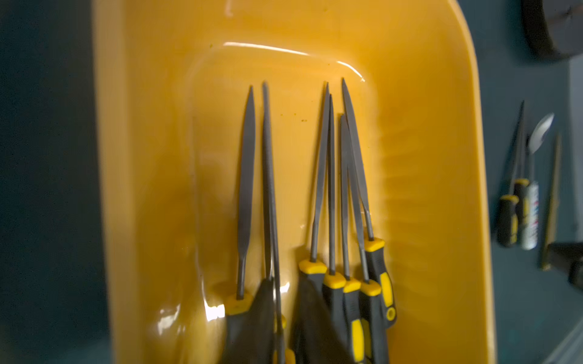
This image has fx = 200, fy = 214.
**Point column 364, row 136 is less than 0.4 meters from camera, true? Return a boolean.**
true

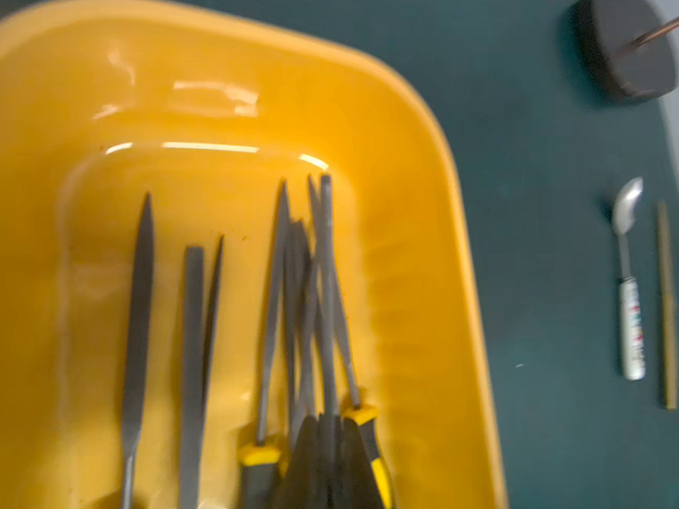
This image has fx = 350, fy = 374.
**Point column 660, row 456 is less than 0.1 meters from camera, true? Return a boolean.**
false

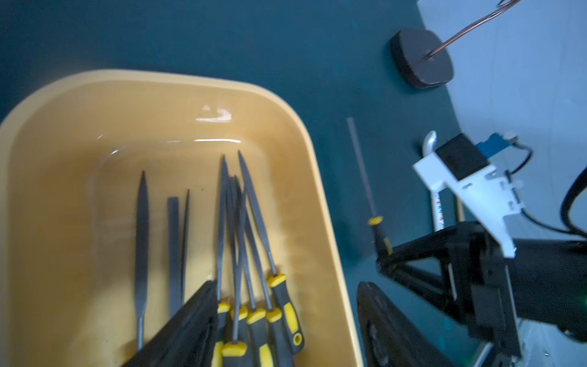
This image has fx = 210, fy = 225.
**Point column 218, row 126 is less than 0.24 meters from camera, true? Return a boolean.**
true

